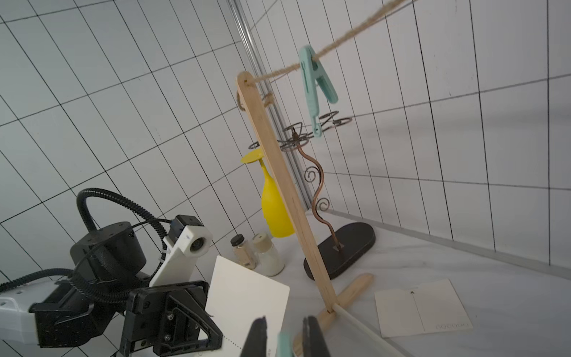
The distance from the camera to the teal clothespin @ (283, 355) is 0.073 m.
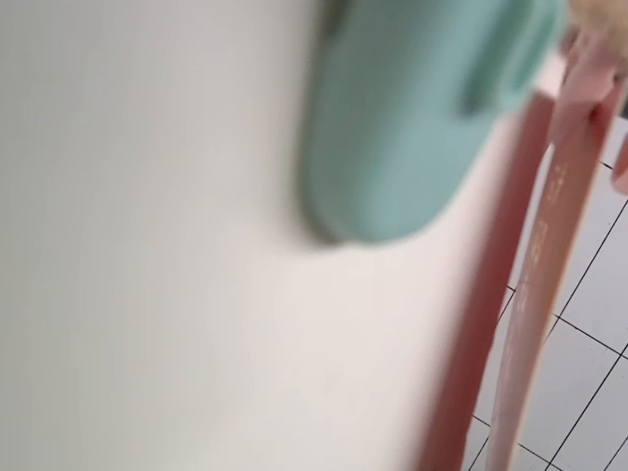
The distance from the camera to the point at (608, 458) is 0.518 m.
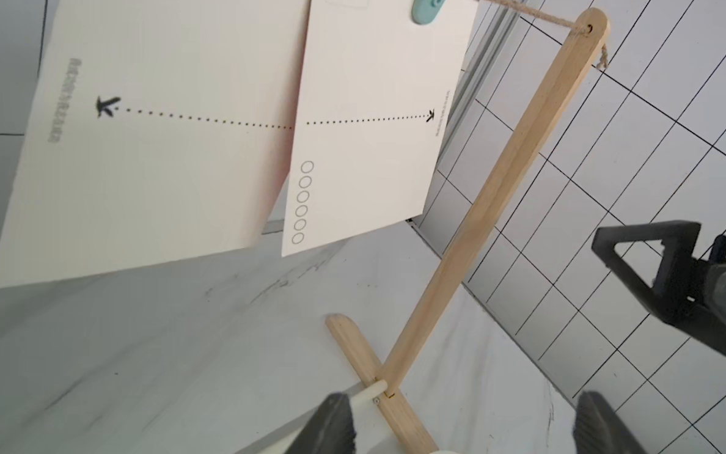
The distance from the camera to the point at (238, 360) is 0.497 m.
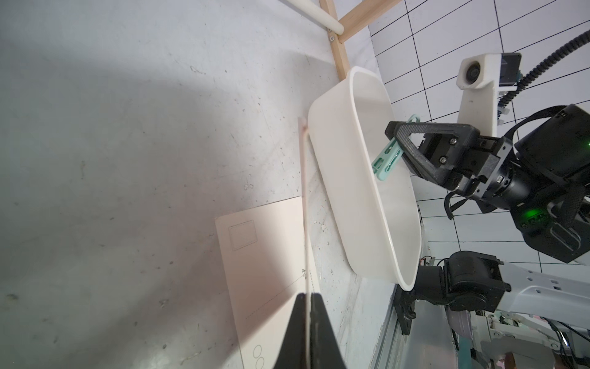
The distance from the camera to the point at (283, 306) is 0.164 m.
